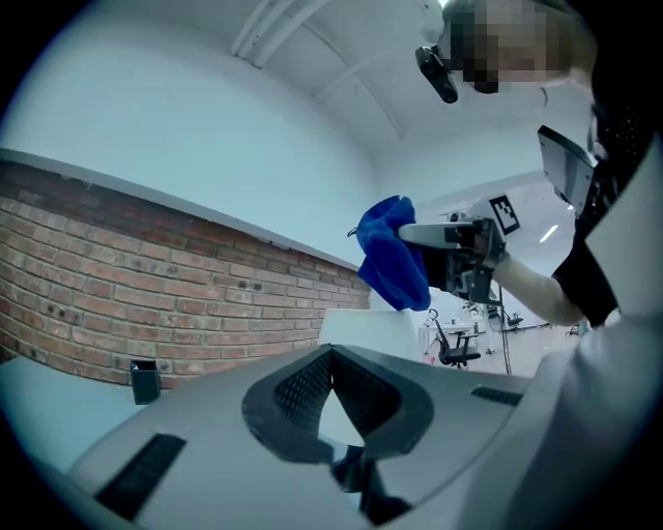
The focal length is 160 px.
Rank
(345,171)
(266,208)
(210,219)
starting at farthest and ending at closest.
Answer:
(345,171), (266,208), (210,219)

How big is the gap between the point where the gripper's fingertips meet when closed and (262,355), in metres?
0.721

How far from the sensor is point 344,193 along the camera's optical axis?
1167 millimetres

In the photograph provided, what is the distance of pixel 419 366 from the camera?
67mm

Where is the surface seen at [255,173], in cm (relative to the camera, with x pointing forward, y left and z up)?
(61.6, 34.4, 42.9)

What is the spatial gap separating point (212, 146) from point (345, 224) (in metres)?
0.893

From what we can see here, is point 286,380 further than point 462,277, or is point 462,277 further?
point 462,277

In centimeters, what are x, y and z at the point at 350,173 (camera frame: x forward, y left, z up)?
(132.6, -18.9, 87.0)

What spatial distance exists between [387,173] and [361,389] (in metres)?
2.173

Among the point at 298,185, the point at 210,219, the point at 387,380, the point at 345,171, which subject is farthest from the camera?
the point at 345,171

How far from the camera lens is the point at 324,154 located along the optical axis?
3.500 feet

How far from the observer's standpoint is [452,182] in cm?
119.9

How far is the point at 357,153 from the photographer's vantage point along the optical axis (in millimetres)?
1587

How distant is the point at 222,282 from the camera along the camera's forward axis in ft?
1.901

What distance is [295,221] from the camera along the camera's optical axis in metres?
0.758

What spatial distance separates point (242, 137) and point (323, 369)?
0.953 m

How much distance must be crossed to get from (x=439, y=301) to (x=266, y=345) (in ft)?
12.747

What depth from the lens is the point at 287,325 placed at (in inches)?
30.46

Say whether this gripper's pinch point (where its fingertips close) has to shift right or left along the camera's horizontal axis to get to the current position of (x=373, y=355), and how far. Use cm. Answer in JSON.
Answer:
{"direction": "right", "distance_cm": 2.0}

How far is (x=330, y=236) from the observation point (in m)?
0.943

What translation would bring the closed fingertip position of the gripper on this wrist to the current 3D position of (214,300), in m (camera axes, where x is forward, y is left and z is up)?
(0.434, 0.476, -0.086)

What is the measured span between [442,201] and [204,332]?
2.073 metres

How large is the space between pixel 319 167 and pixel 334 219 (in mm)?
406

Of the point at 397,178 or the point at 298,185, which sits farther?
the point at 397,178

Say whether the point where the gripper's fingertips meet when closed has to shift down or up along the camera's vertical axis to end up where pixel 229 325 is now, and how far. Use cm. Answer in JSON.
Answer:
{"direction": "down", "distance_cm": 19.5}

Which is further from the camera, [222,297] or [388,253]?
[222,297]

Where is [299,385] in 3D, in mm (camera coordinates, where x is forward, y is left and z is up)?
(71, 16, -64)
